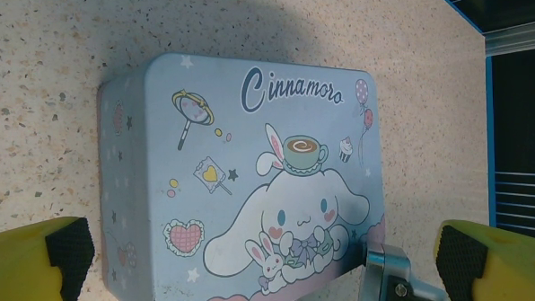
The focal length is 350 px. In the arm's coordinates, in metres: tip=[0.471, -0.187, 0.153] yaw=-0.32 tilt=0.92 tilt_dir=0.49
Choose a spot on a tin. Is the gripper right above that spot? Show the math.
Tin: pixel (238, 163)
Spot straight below the gripper: (153, 209)
Offset right in the picture ≈ 0.041 m
Offset up in the picture ≈ 0.019 m
Picture right, in the arm's axes = (cos(yaw), sin(yaw)) = (cos(-0.32), sin(-0.32)) = (0.949, -0.315)
Picture up, in the arm's axes = (-sin(yaw), cos(yaw)) = (0.315, 0.949)
Move = offset right * picture right + offset up * picture up = 0.041 * (0.949, -0.315) + 0.019 * (0.315, 0.949) = (0.045, 0.005) m
Target = tip + move = (0.471, -0.187) + (0.045, 0.005) = (0.516, -0.182) m
Distance to move = sqrt(0.045^2 + 0.005^2) = 0.045 m
Lined up (within 0.02 m)? 0.045 >= 0.02, so no
